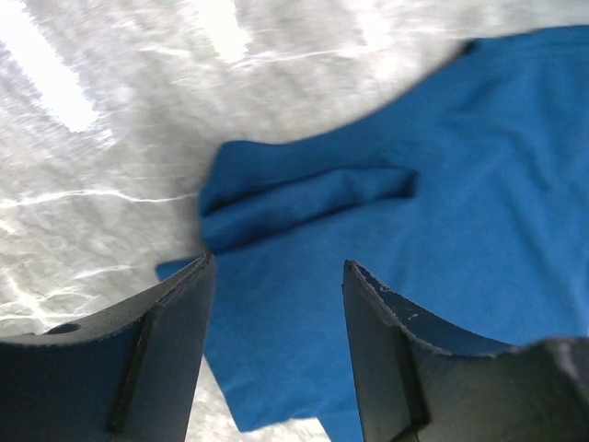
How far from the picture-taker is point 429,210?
9.49 inches

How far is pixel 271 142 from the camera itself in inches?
7.50

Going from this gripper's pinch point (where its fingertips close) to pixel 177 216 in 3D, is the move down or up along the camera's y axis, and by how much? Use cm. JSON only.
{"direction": "up", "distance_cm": 2.1}

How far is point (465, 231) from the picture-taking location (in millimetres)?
262

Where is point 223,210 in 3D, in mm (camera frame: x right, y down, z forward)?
(-36, -7, 184)

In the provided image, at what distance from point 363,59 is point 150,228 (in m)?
0.142

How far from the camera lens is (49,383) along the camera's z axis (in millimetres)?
52

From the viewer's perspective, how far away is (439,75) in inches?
7.93

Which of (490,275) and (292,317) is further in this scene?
(490,275)

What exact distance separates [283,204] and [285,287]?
0.057 metres

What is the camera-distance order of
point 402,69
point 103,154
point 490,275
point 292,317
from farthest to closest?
point 490,275 → point 292,317 → point 402,69 → point 103,154

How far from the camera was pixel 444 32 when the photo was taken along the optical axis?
195 millimetres

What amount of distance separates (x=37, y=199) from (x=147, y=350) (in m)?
0.127

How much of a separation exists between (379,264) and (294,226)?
0.070m

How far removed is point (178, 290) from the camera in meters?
0.103

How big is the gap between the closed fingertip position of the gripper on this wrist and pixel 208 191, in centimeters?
5.9

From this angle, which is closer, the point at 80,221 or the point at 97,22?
the point at 97,22

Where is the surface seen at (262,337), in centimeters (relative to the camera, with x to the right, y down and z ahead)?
(-2.0, 7.5, 23.8)

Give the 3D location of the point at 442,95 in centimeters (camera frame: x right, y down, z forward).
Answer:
(8.6, -7.4, 20.7)

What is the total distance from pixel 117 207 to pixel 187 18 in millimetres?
94

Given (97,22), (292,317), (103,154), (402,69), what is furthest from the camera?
(292,317)

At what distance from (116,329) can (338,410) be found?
27.0cm

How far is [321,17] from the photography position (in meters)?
0.172

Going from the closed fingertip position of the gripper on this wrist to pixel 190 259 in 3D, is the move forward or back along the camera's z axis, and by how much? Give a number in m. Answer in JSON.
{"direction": "forward", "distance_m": 0.054}

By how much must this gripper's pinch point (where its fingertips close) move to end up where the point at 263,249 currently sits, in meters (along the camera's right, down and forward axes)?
(-0.011, -0.003, 0.059)

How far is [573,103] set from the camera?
0.240 metres
